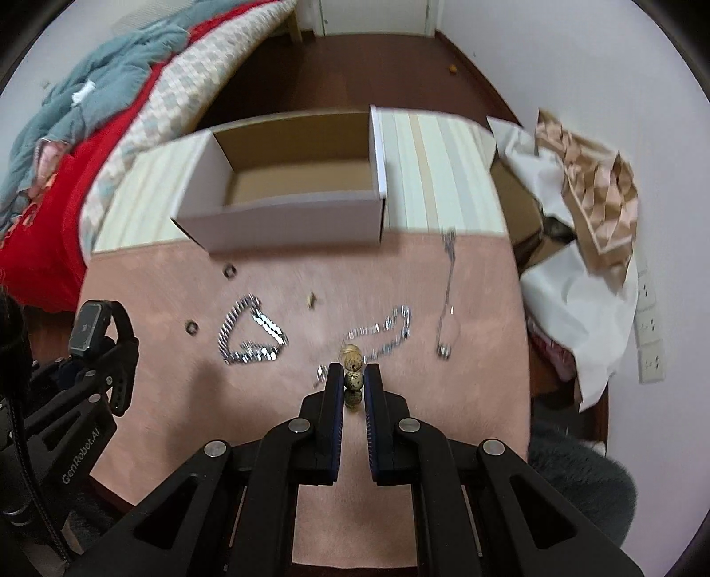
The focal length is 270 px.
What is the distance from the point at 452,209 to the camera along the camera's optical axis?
26.2 cm

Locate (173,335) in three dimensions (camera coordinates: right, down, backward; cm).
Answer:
(-18.2, 3.5, -23.3)

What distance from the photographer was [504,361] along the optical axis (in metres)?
0.21

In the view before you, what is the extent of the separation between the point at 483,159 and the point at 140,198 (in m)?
0.49

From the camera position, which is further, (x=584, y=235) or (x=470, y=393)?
(x=584, y=235)

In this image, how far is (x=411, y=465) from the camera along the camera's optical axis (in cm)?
6.1

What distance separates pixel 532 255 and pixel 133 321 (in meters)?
0.80

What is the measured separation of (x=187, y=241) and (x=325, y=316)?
18.7 centimetres

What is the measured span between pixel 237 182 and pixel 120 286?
0.667 feet

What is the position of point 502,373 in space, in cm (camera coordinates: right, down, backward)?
(13.2, 6.3, -21.1)

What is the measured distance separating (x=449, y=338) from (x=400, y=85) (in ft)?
4.45

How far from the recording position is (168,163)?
0.31m

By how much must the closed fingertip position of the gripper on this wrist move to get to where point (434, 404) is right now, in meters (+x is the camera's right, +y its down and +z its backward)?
(0.066, 0.048, -0.078)

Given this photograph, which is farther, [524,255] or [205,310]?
[524,255]

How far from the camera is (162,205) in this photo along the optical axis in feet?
0.94

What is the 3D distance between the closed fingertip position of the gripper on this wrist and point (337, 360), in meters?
0.09

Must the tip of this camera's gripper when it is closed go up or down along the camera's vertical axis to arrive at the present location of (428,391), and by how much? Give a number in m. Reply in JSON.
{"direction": "down", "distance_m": 0.037}

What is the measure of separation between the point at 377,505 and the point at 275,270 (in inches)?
9.04

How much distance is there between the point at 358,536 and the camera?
0.563ft

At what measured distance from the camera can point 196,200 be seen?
222mm

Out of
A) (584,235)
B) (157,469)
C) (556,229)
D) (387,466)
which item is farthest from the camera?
(556,229)

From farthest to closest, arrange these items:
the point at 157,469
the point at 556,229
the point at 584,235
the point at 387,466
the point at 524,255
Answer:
the point at 524,255 > the point at 556,229 > the point at 584,235 > the point at 157,469 > the point at 387,466

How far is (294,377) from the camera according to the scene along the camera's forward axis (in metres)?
0.22

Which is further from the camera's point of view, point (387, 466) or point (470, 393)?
point (470, 393)

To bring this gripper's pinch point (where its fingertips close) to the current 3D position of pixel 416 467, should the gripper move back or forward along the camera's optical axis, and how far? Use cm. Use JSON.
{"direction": "back", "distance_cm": 6.9}

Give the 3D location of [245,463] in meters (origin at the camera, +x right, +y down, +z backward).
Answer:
(-0.029, 0.043, -0.060)

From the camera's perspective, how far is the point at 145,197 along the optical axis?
0.970ft
